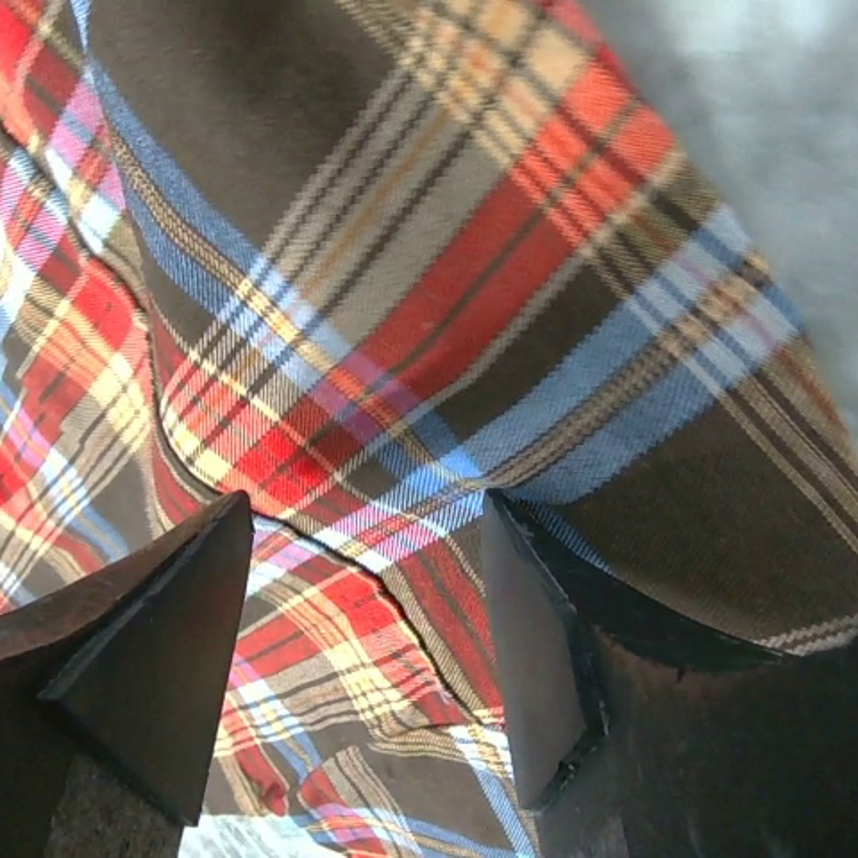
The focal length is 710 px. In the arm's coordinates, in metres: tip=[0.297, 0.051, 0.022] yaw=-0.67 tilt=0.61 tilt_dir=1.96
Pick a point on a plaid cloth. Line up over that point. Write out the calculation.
Plaid cloth: at (361, 263)
Where the gripper would land: (383, 493)
Offset right in the picture ≈ -0.001 m
Offset up in the picture ≈ 0.054 m
Picture right, in the arm's axes = (cos(yaw), sin(yaw)) = (cos(-0.67), sin(-0.67)) = (0.784, -0.621)
Picture up, in the arm's axes = (-sin(yaw), cos(yaw)) = (0.621, 0.784)
Move = offset right * picture right + offset up * picture up = -0.001 * (0.784, -0.621) + 0.054 * (0.621, 0.784) = (0.033, 0.043) m
Goal = tip + move = (0.297, 0.051) + (0.033, 0.043) = (0.330, 0.094) m
Length of the move = sqrt(0.033^2 + 0.043^2) = 0.054 m
Lined up before the move (within 0.02 m)? 0.054 >= 0.02, so no
